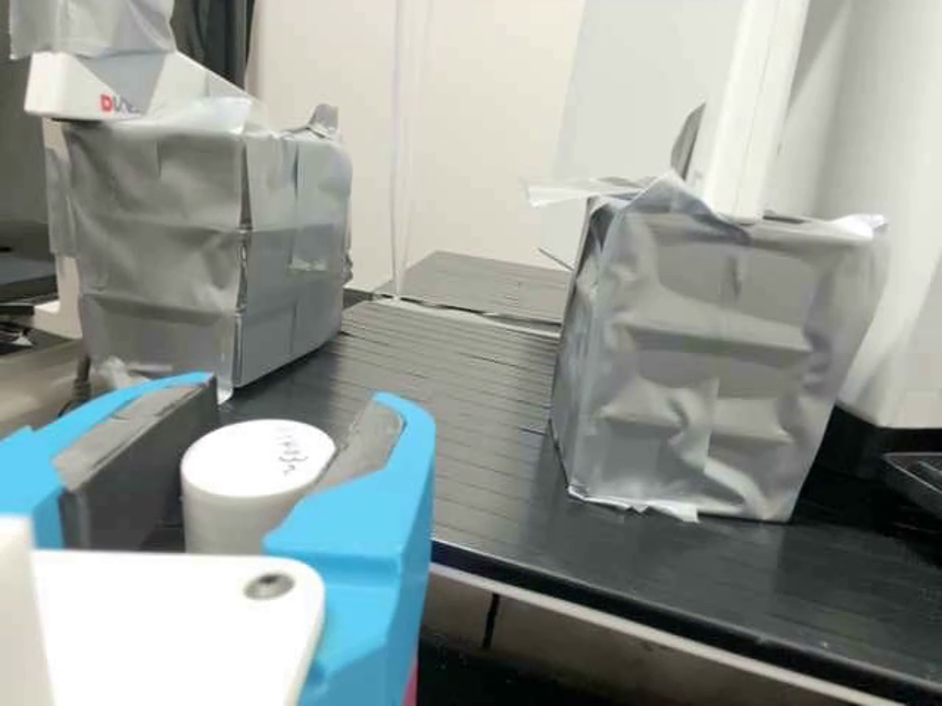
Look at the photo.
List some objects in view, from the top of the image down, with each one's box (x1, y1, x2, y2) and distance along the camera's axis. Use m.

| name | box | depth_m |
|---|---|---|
| white plastic panel | [687, 0, 808, 221] | 0.210 |
| gray tape-covered box | [47, 99, 352, 390] | 0.276 |
| gray tape-covered box | [550, 175, 885, 521] | 0.232 |

